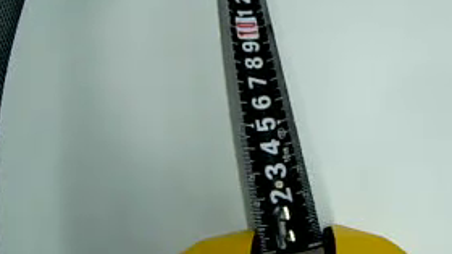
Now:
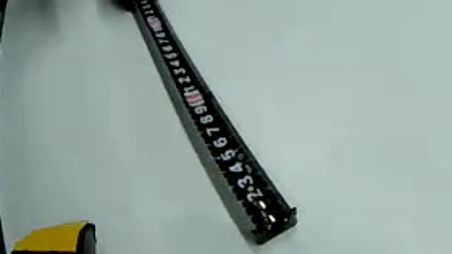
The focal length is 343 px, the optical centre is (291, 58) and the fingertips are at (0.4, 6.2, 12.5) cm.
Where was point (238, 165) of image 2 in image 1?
[273, 144]
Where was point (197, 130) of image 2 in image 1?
[237, 74]
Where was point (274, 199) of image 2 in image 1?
[305, 212]
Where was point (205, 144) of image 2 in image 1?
[241, 99]
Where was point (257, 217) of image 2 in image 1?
[273, 230]
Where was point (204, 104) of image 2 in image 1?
[257, 40]
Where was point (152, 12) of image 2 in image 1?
out of view
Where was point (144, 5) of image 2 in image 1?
out of view
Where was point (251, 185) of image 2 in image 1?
[281, 179]
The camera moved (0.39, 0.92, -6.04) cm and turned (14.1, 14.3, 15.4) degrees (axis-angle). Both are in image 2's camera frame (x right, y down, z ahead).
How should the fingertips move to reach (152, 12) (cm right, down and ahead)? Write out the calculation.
Match in image 1: out of view, so can't triangulate
Depth ≈ 28.4 cm
Right of the camera ≈ -12.3 cm
Down from the camera ≈ -4.1 cm
Offset = (right, down, depth) − fingertips = (-12.3, -4.1, 28.4) − (0.4, 6.2, 12.5) = (-12.7, -10.3, 15.9) cm
Between the fingers? no
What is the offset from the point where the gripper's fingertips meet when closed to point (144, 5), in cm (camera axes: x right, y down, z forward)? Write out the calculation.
Match in image 1: out of view, so can't triangulate
Depth ≈ 29.3 cm
Right of the camera ≈ -13.6 cm
Down from the camera ≈ -4.9 cm
Offset = (right, down, depth) − fingertips = (-13.6, -4.9, 29.3) − (0.4, 6.2, 12.5) = (-14.0, -11.1, 16.8) cm
Between the fingers? no
